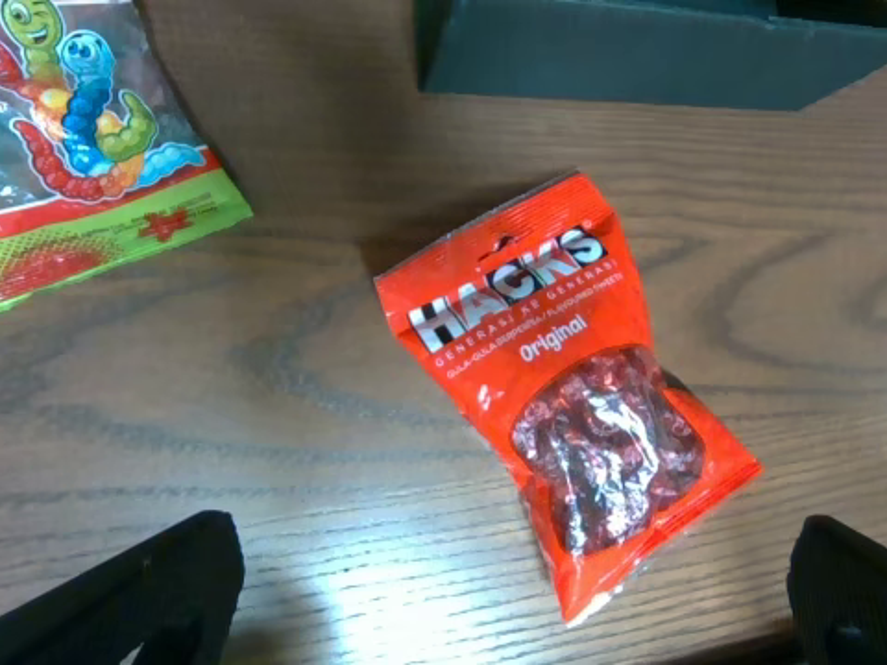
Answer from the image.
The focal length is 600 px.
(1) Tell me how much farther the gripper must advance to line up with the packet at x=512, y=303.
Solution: 6.0 in.
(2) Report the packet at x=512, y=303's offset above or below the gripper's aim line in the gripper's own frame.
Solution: Down: 1.0 in.
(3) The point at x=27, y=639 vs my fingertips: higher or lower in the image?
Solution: Lower.
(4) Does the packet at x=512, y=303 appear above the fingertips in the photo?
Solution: Yes.
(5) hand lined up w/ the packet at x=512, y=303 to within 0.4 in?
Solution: No.
